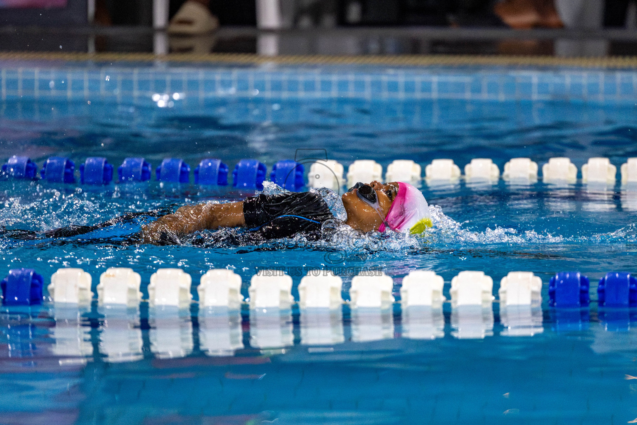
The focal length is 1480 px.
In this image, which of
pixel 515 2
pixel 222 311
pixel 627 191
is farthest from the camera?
pixel 515 2

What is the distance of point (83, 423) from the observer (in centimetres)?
433

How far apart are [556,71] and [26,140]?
17.4 ft

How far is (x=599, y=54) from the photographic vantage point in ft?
51.0

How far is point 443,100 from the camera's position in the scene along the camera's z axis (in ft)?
46.9

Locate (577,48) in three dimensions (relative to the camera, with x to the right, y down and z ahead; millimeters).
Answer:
(2861, -1804, 16375)

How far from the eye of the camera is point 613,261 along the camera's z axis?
6.84 metres

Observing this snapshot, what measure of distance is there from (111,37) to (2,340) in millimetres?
13231

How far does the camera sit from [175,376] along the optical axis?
480 centimetres

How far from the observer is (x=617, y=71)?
14.1 meters

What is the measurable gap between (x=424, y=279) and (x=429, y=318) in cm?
25

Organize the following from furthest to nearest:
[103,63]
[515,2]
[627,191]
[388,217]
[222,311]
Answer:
[515,2] > [103,63] > [627,191] > [388,217] > [222,311]

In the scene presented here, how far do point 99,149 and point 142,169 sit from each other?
60.7 inches

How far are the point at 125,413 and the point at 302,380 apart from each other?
63cm

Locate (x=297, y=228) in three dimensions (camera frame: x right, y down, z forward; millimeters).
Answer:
(-98, 76, 7113)

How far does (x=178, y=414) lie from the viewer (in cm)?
440

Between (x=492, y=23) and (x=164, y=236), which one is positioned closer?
(x=164, y=236)

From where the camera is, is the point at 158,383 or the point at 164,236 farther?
the point at 164,236

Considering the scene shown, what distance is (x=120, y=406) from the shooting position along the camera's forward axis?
4.50 metres

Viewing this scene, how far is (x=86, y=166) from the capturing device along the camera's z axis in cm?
977

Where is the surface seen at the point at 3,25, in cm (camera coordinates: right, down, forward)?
(-392, -233, 1845)

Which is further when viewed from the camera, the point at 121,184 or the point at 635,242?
the point at 121,184

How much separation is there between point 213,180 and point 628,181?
276cm
